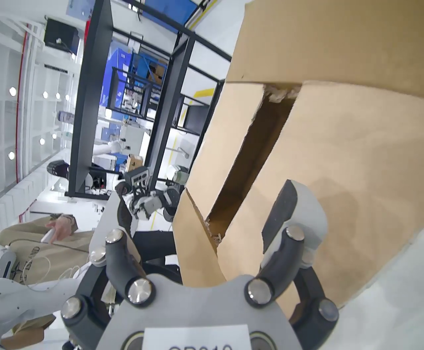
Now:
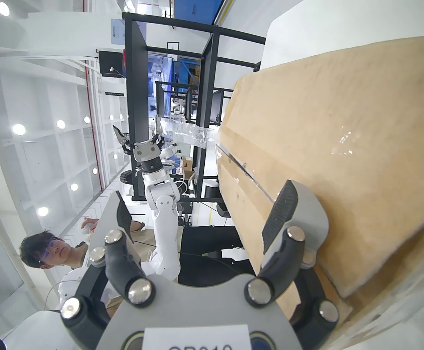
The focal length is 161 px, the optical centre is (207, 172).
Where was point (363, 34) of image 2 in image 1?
hidden
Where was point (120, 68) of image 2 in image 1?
[69, 42]
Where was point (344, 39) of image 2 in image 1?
hidden
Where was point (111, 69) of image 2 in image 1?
[58, 40]
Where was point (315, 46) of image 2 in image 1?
hidden
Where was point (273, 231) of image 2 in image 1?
on the gripper
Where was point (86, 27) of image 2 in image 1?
out of view
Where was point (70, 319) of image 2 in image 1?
on the gripper
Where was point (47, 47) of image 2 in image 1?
out of view
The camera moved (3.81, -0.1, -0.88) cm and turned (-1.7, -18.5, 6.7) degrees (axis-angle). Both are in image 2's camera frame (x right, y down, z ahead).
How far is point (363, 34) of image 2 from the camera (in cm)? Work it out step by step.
In image 1: hidden, so can't triangulate
Depth by eye ≈ 21.2 cm
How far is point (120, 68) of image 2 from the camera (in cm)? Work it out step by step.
In image 1: (69, 42)
Lens distortion: too large to triangulate
Depth by eye ≈ 320.9 cm
